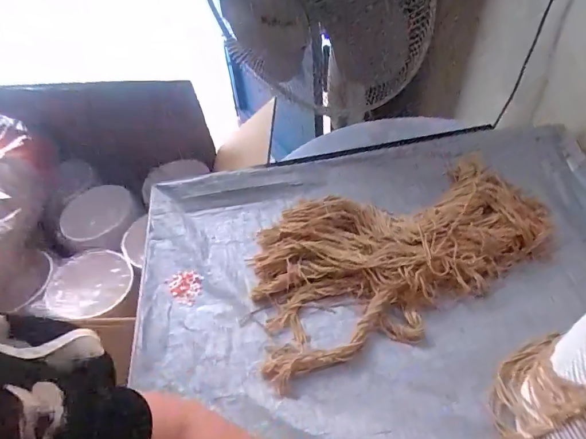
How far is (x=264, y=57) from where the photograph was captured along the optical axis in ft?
2.58

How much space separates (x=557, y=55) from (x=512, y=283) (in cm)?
47.7

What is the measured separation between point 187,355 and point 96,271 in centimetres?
44.3

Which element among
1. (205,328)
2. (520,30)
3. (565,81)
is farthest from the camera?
(520,30)

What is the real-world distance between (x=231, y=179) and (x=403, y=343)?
353 mm

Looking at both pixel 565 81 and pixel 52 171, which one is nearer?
pixel 565 81

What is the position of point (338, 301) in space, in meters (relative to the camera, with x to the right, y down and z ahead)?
(0.056, 0.102, 0.512)

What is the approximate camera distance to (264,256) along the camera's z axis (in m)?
0.56

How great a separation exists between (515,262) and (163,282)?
0.46 meters

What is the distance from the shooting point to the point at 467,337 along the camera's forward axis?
47.2 centimetres

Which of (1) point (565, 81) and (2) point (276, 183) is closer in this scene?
(2) point (276, 183)

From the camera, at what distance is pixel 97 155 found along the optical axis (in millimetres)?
978

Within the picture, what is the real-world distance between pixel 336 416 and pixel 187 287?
0.822ft

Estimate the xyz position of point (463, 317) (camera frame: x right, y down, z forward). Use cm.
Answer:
(20.1, 11.6, 48.6)

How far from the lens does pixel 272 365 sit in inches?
18.23

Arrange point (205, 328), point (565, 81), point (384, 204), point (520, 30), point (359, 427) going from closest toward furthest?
point (359, 427), point (205, 328), point (384, 204), point (565, 81), point (520, 30)

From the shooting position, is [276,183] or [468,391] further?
[276,183]

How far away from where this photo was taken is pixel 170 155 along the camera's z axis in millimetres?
994

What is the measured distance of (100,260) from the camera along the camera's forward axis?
0.85 m

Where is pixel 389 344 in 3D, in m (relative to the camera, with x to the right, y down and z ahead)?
(0.110, 0.143, 0.468)

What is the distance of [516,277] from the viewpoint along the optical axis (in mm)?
510

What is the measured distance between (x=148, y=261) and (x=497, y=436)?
467mm
